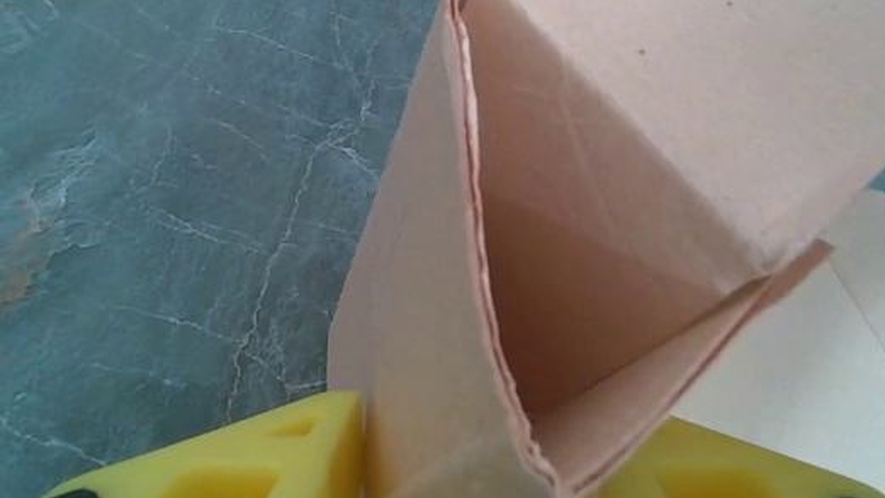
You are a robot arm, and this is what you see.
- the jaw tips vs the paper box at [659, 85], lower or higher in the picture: lower
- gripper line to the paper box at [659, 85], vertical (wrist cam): up: 5.3 centimeters
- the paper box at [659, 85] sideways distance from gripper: right: 1.7 centimeters
